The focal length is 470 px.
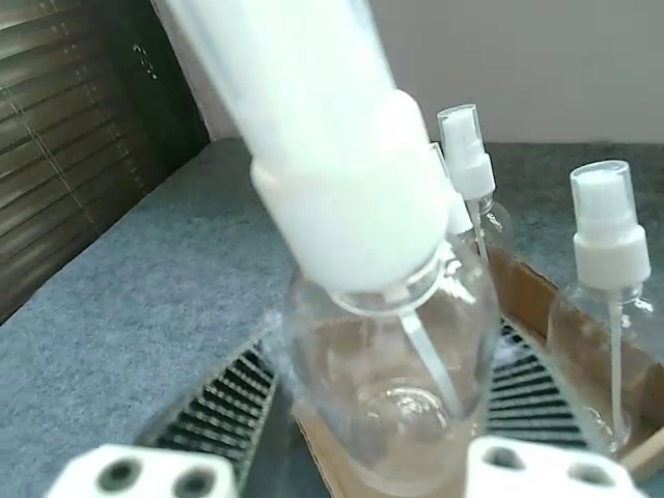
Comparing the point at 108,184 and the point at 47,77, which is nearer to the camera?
the point at 47,77

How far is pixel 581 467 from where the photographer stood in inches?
2.77

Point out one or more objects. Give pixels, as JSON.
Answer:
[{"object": "held bottle", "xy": [384, 415]}]

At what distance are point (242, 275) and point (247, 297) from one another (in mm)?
28

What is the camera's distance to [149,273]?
0.429 metres

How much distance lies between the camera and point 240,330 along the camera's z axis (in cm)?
34.5

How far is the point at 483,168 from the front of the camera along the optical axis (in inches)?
8.38

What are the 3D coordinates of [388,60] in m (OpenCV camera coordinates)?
(0.054, -0.179, 0.448)

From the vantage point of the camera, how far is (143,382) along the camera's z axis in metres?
0.331

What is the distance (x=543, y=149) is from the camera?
1.365ft

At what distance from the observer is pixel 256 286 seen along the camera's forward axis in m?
0.378

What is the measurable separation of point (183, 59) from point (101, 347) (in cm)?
35.5

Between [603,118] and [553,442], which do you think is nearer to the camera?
[553,442]

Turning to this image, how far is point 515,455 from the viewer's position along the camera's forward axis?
0.072 metres

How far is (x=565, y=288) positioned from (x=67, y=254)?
0.481 metres

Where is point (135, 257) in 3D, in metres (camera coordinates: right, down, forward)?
(-0.190, 0.010, 0.455)

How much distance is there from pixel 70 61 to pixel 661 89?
53.3 cm

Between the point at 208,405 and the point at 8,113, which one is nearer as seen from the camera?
the point at 208,405
